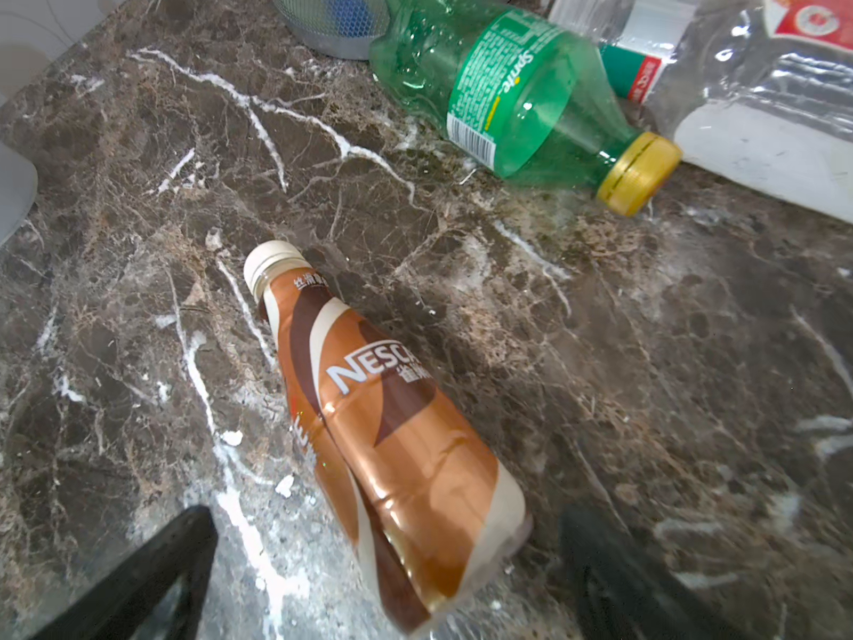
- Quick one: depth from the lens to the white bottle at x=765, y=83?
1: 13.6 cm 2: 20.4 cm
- 1: 13.6 cm
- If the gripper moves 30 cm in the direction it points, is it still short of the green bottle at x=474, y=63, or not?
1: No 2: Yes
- 1: No
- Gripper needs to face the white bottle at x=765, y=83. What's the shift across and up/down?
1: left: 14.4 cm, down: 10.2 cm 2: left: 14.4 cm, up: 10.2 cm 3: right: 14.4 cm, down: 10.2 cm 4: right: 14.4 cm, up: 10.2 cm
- 4: right: 14.4 cm, up: 10.2 cm
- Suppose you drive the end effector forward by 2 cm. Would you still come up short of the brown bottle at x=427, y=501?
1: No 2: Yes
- 1: No
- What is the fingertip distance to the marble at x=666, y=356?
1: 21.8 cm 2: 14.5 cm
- 2: 14.5 cm
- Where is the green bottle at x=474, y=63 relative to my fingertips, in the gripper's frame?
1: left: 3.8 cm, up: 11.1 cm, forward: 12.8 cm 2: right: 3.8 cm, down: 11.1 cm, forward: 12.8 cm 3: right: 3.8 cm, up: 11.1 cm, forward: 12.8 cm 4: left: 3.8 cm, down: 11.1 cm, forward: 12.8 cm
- 3: right: 3.8 cm, up: 11.1 cm, forward: 12.8 cm
